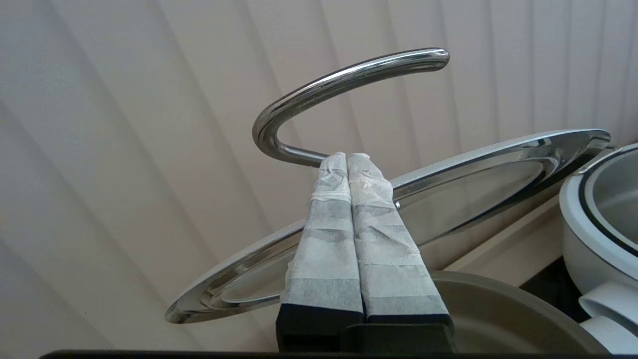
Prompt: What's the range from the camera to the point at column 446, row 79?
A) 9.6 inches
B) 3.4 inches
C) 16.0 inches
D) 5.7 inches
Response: C

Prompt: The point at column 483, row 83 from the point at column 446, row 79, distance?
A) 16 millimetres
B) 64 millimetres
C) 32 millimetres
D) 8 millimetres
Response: B

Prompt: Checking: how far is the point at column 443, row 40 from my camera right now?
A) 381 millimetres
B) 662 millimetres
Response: A

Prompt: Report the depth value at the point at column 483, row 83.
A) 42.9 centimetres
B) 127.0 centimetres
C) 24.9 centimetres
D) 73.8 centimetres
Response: A

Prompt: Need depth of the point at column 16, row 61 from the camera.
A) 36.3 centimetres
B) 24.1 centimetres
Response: B

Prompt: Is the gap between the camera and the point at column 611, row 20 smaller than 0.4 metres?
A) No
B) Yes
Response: A

